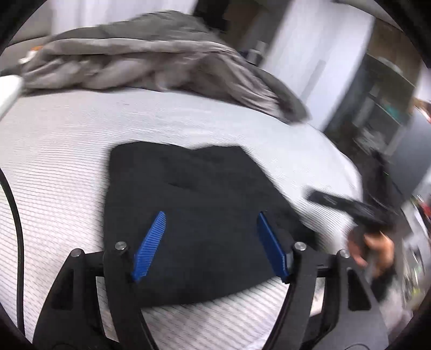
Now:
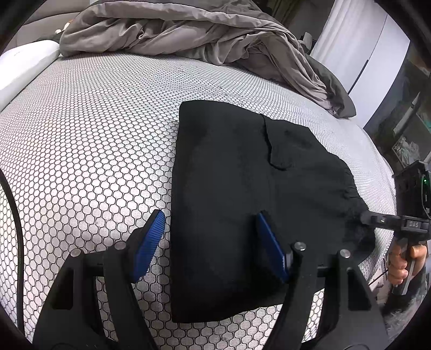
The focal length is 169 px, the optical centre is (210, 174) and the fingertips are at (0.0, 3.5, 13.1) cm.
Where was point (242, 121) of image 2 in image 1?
[166, 155]
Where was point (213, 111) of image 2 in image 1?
[140, 150]
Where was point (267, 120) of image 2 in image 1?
[190, 151]
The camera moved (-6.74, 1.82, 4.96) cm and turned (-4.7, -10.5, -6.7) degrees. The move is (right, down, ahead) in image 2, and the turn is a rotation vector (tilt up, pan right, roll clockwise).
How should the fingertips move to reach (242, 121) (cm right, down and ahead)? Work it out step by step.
Same point in image 1: (166, 155)
Lens distortion: too large to triangulate
Estimated depth ~ 20.3 cm
Right of the camera ~ 4.0 cm
Down from the camera ~ -6.7 cm
From the fingertips = (right, down, depth) - fingertips = (4.0, -6.7, 20.3) - (0.0, 3.5, 13.1) = (4.0, -10.2, 7.2) cm
Is that point where the fingertips would close? no
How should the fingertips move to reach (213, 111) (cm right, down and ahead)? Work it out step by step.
Same point in image 1: (140, 150)
Lens distortion: too large to triangulate
Estimated depth ~ 19.6 cm
Right of the camera ~ 0.3 cm
Down from the camera ~ -7.8 cm
From the fingertips = (right, down, depth) - fingertips = (0.3, -7.8, 19.6) - (0.0, 3.5, 13.1) = (0.3, -11.3, 6.5) cm
Is that point where the fingertips would close? no
